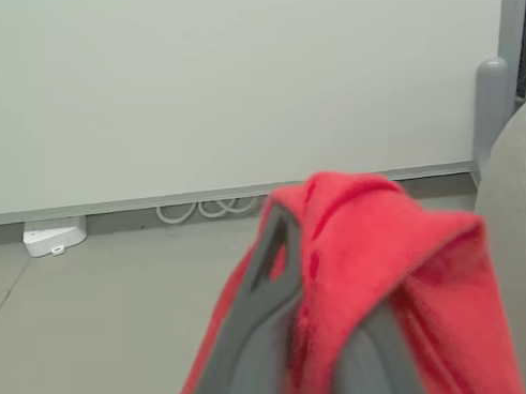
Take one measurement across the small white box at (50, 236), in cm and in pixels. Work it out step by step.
Actual span ≈ 9.7 cm
Edges: (23, 240), (85, 233)
Apparent span = sqrt((85 - 23)^2 + (240 - 233)^2) = 62 px
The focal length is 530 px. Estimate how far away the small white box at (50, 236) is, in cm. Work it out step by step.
Depth = focal length * actual span / apparent span = 530 * 9.7 / 62 = 82.9 cm
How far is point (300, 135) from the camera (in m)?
0.734
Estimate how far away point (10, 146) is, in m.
0.740
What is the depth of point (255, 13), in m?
0.625
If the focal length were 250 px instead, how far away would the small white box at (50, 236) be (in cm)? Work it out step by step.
Depth = focal length * actual span / apparent span = 250 * 9.7 / 62 = 39.1 cm
